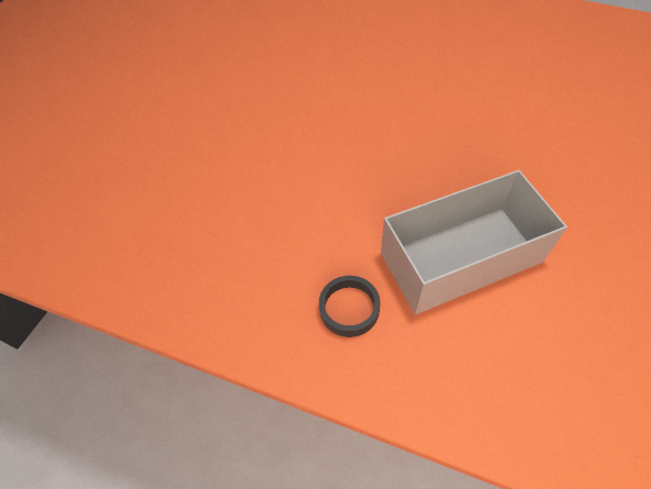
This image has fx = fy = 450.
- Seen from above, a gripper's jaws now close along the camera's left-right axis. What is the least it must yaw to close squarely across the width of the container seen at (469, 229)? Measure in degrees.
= 73
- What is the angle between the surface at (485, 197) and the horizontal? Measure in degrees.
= 90
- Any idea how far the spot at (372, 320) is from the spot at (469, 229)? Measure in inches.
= 9.8
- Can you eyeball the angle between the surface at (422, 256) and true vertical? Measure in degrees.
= 90
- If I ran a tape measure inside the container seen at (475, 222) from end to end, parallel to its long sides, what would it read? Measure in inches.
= 9.2
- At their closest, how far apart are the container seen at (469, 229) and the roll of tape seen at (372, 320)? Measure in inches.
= 1.6
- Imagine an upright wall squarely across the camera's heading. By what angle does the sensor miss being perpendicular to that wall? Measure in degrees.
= 34
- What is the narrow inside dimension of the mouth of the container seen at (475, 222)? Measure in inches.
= 4.6
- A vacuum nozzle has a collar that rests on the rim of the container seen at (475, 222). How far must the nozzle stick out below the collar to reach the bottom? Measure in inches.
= 3.7
